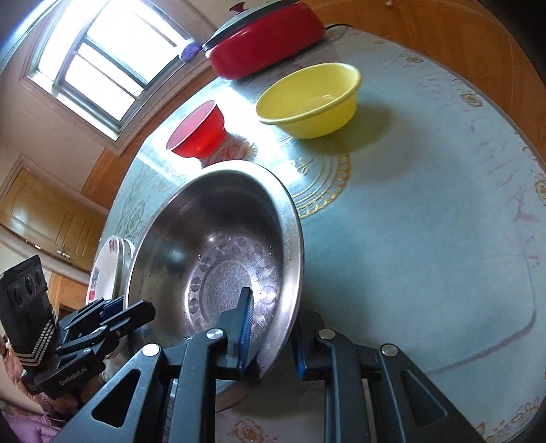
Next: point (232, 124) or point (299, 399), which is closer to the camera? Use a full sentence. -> Of point (232, 124) and point (299, 399), the one in front from the camera's view is point (299, 399).
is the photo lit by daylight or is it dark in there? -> it's lit by daylight from a bright, washed-out window at the upper left.
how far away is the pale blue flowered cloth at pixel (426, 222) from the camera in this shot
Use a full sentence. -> The camera sees the pale blue flowered cloth at pixel (426, 222) at a depth of 110 mm.
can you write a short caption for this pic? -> a robot gripper holding a shiny metal bowl above a table with colourful dishes.
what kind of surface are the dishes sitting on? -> they're on a table with a pale blue-green covering that has a decorative floral pattern.
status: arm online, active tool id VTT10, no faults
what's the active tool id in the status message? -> VTT10
